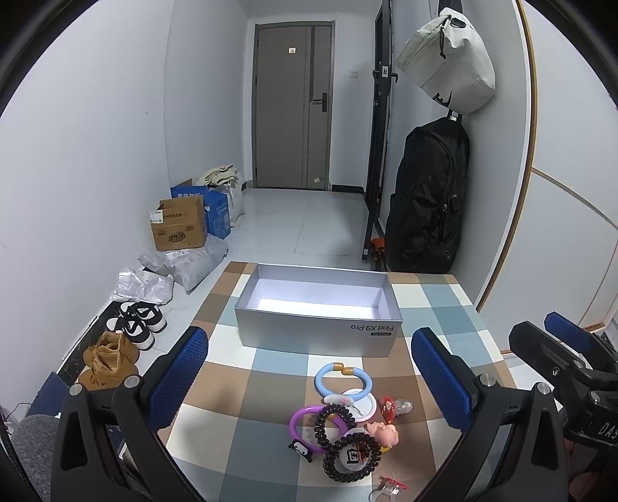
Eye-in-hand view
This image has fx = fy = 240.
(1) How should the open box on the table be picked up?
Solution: Grip one of its thin side walls gently.
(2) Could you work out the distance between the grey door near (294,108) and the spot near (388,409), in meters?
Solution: 2.574 m
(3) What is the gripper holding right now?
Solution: The gripper isn't holding anything; its jaws are open and empty.
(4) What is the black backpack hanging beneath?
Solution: The black backpack is hanging beneath a white bag.
